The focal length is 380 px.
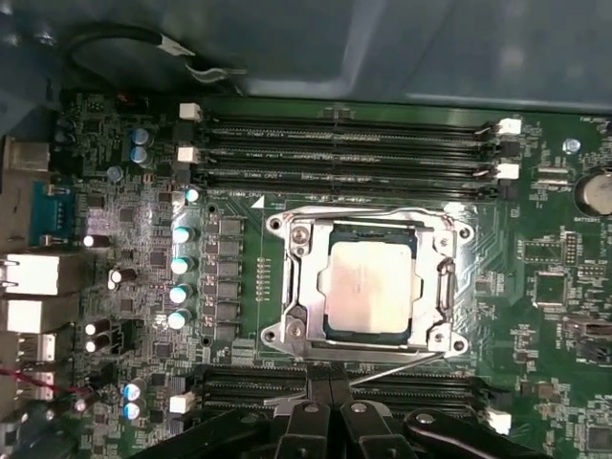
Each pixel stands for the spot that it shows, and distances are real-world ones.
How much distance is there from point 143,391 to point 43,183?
0.113m

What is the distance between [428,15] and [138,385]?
0.642 ft

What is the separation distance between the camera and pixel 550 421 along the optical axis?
18.9 centimetres

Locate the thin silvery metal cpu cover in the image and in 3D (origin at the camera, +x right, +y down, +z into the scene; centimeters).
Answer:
(304, 288), at (0.0, 2.6, 18.3)

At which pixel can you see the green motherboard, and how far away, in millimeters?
[535, 240], 189 millimeters

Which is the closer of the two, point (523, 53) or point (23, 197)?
point (523, 53)

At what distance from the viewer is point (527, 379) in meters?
0.189

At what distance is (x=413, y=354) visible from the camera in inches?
7.33

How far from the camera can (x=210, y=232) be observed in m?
0.188

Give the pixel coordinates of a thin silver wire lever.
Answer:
(402, 365)

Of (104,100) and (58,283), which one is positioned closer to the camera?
(58,283)

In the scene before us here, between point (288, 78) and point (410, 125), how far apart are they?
0.064 metres

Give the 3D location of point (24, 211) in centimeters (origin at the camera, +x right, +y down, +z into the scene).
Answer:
(-12.8, -1.0, 17.2)

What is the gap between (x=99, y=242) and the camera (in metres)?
0.182

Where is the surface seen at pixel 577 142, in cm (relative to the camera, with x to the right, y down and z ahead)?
(13.6, -4.5, 18.7)

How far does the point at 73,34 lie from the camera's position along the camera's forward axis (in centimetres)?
13.2

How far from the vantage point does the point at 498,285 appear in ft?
0.620

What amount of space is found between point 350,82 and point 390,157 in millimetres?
40

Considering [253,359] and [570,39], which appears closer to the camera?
[570,39]

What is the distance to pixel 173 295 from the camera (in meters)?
0.180
